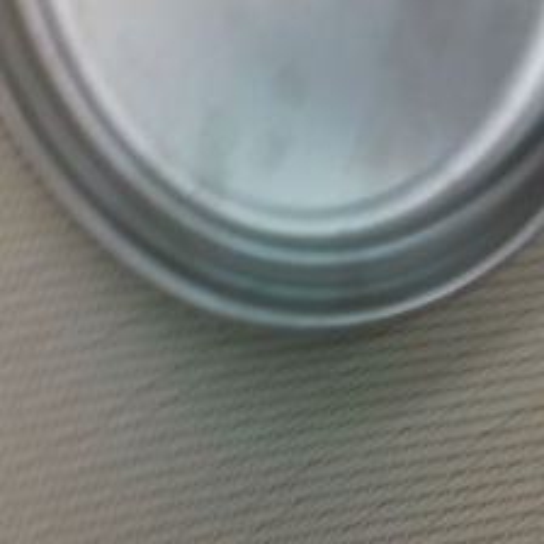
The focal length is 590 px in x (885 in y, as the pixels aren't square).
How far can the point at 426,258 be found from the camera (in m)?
0.133

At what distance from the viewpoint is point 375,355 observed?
0.450 ft

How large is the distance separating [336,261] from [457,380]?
0.111 feet

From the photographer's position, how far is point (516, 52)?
0.146 metres

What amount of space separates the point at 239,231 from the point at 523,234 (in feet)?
0.203

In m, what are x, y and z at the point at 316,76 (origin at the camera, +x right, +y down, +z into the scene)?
(0.009, -0.031, 0.141)

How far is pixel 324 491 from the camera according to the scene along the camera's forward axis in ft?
0.437

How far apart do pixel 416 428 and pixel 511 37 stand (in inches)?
2.64

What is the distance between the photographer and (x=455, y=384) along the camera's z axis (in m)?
0.138

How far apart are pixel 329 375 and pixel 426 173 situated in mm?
39

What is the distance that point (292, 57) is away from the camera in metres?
0.141

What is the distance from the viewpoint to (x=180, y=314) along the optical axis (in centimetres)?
13.4

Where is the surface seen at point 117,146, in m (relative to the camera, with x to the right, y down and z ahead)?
(-0.037, -0.019, 0.135)

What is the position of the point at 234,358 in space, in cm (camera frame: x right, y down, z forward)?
(-1.0, 1.3, 13.4)

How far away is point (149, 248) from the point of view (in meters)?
0.128

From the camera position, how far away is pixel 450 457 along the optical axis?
0.136 m

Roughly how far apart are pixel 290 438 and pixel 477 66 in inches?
2.92
